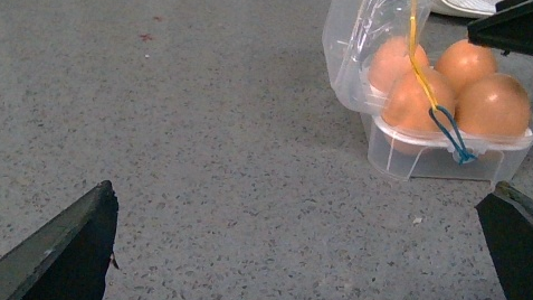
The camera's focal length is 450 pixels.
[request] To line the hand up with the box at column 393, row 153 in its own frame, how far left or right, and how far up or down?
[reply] Right: 7.1 cm, down: 8.8 cm
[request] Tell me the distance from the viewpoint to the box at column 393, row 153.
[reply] About 26.4 cm
